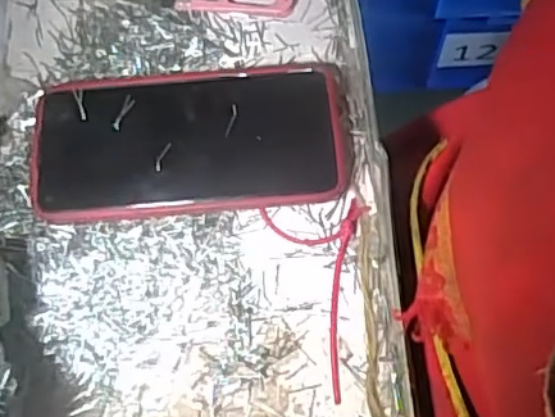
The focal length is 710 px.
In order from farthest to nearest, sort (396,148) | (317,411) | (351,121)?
1. (396,148)
2. (351,121)
3. (317,411)

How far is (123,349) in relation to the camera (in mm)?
359

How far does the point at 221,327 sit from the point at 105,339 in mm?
56

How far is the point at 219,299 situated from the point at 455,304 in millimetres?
119

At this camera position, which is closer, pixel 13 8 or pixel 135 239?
pixel 135 239

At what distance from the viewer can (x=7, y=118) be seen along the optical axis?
40.3 centimetres

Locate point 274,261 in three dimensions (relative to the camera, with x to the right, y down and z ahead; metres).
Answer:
(-0.001, 0.026, 0.372)

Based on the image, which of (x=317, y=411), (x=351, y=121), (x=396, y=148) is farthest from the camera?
(x=396, y=148)

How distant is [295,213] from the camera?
38.0 cm

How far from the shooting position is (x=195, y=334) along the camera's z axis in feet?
1.185

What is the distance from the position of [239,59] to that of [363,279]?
5.66 inches

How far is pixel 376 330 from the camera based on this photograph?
359mm

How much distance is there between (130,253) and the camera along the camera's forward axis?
369mm

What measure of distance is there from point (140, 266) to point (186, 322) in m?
0.037

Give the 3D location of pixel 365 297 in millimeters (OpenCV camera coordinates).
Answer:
(44, 43, 363)

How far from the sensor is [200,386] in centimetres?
35.4

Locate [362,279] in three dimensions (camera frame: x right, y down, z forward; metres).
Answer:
(0.043, 0.035, 0.366)

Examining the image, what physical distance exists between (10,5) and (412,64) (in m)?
0.749

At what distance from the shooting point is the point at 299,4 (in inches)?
16.40

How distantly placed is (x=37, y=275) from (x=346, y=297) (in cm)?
15.4

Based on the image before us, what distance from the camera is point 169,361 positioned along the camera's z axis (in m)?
0.358

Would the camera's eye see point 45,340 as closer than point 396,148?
Yes
